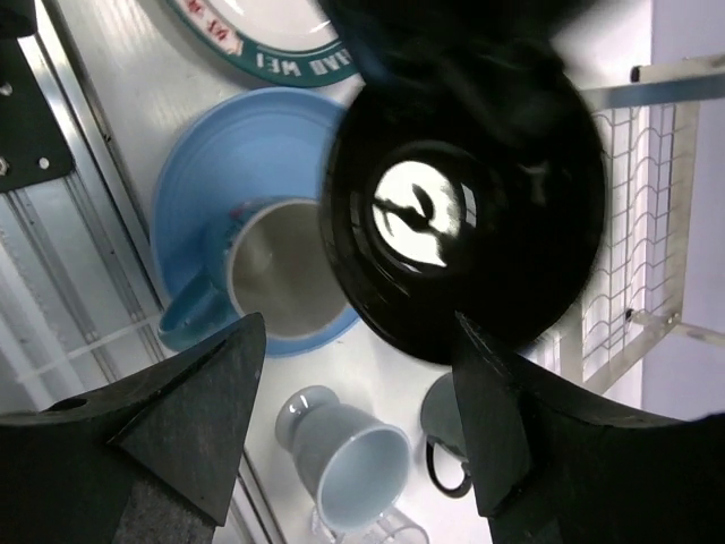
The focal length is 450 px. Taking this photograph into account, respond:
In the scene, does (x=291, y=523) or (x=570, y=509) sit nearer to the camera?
(x=570, y=509)

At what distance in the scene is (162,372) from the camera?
3.69 inches

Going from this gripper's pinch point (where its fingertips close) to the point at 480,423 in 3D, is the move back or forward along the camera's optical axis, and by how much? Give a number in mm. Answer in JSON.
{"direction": "back", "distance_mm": 44}

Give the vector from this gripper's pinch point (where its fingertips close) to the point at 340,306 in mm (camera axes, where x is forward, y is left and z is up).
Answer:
(122, 14, -4)

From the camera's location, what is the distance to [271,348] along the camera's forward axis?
1.140 ft

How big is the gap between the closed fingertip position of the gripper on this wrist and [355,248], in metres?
0.03

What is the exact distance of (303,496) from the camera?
42.3 centimetres

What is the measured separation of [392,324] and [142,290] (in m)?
0.22

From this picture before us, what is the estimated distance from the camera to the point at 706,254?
67.6 cm

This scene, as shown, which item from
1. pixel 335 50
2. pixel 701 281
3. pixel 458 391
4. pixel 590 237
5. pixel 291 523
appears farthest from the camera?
pixel 701 281

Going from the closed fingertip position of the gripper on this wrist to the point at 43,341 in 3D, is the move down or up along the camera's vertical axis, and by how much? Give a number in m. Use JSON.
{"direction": "down", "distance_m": 0.027}

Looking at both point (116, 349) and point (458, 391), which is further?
point (116, 349)

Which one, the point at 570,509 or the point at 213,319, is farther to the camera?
the point at 213,319

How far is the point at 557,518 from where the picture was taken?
6.7 centimetres

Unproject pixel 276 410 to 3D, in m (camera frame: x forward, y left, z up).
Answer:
(0.389, 0.083, -0.123)

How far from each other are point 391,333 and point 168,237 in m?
0.20

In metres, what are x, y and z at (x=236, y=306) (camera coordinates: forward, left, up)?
(0.236, 0.072, -0.020)

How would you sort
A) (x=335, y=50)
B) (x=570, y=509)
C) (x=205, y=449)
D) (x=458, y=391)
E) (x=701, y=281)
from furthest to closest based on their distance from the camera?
(x=701, y=281) → (x=335, y=50) → (x=458, y=391) → (x=205, y=449) → (x=570, y=509)

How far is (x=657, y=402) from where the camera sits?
0.85 meters

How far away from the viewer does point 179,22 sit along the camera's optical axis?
0.29 metres

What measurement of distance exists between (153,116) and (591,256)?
27.3 centimetres

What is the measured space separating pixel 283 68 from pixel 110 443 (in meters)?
0.30

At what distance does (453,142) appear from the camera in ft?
0.61

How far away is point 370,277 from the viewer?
6.85 inches

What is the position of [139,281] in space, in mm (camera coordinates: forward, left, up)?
(302, 158, -8)

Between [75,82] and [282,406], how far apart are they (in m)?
0.28

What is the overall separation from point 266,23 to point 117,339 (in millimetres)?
243
